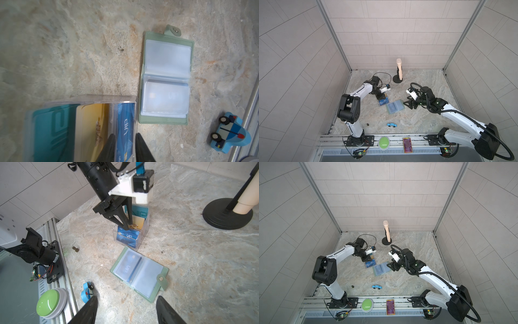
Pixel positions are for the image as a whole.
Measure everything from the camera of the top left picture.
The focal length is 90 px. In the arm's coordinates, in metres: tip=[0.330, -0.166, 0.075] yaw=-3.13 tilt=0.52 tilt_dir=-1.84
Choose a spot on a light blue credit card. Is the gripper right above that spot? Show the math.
Light blue credit card: pixel (165, 96)
Where the gripper would land: (121, 128)
Offset right in the image ≈ 0.087 m
Offset up in the image ≈ 0.035 m
Image right, in the arm's axes = (cos(yaw), sin(yaw)) = (cos(-3.13), sin(-3.13)) = (-1.000, -0.012)
Image up, in the arm's axes = (-sin(yaw), cos(yaw)) = (0.012, -1.000)
Move = offset right × image right + offset up × image up = 0.087 × (-1.000, -0.012) + 0.035 × (0.012, -1.000) = (-0.087, -0.036) m
New position = tip + move = (0.330, -0.166) + (-0.087, -0.036) = (0.243, -0.202) m
Length of the move = √((-0.087)² + (-0.036)²) = 0.094 m
Lined up (within 0.02 m)? 0.094 ≥ 0.02, so no
